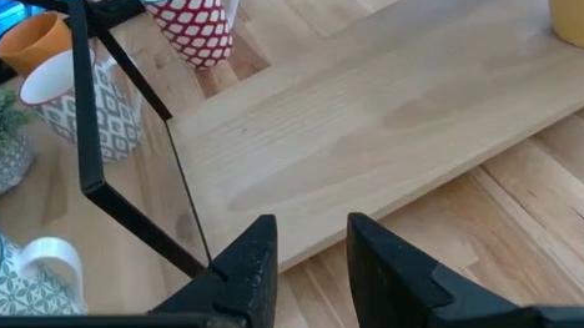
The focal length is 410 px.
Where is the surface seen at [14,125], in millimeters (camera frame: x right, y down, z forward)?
(-298, -42, 419)

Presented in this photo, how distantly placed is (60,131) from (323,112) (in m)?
0.261

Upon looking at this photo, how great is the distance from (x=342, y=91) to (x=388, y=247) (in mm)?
283

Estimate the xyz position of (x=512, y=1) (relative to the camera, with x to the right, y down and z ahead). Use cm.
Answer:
(19.6, -14.5, 36.7)

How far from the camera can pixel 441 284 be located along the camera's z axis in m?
0.069

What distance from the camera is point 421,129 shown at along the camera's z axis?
308 millimetres

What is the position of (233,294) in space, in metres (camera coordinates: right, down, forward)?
(-0.009, 0.020, 0.063)

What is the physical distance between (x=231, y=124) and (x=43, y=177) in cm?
25.8

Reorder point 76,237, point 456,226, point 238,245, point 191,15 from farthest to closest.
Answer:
point 191,15 > point 76,237 > point 456,226 > point 238,245

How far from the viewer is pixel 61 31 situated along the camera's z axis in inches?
18.83

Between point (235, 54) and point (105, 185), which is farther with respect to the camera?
point (235, 54)

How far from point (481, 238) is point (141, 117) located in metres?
0.384

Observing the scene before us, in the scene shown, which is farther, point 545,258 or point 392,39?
point 392,39

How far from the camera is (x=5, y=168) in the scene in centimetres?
42.9

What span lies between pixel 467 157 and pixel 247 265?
0.809ft

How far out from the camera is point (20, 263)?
0.263 meters

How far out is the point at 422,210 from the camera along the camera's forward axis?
1.049ft

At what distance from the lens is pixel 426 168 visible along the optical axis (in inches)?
11.27

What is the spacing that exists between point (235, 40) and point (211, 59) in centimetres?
5.0

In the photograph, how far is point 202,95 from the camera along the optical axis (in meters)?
0.477

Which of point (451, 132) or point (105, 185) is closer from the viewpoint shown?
point (105, 185)

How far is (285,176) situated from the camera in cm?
31.5

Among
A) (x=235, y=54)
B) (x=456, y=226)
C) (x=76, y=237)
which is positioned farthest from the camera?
(x=235, y=54)
